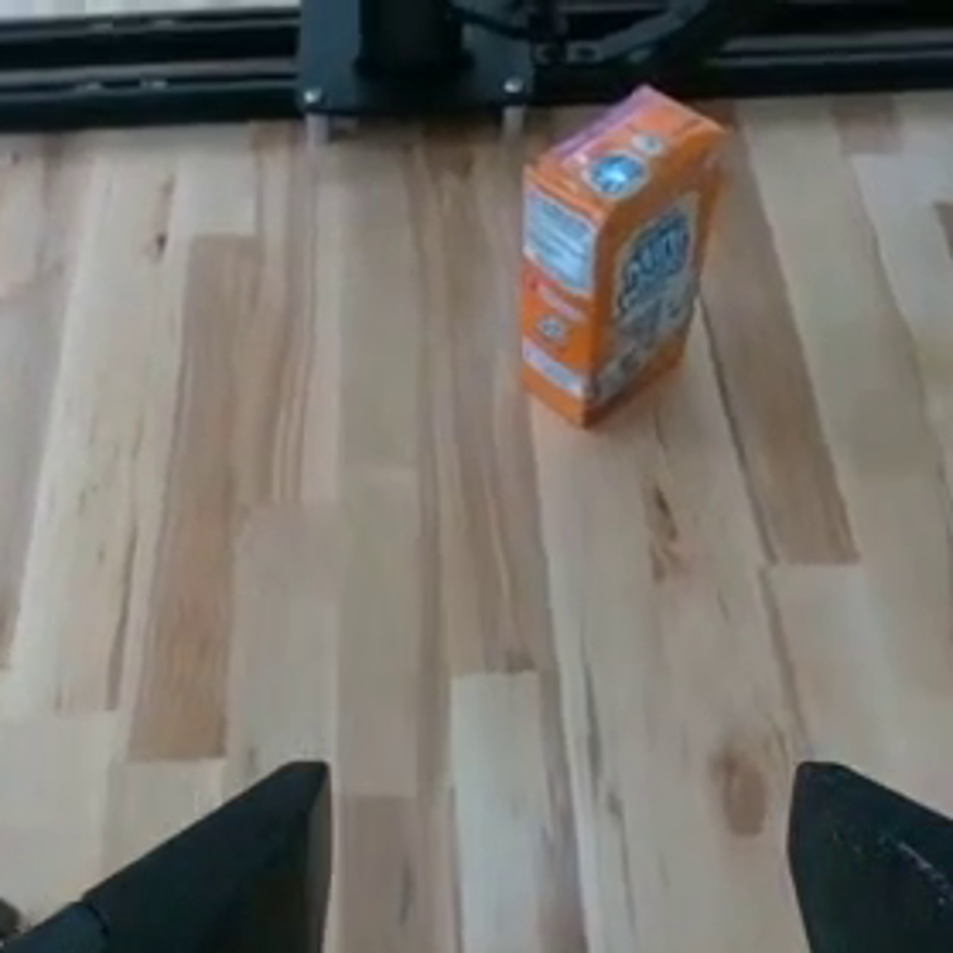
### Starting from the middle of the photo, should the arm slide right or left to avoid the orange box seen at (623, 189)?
left

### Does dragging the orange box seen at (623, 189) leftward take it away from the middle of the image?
no

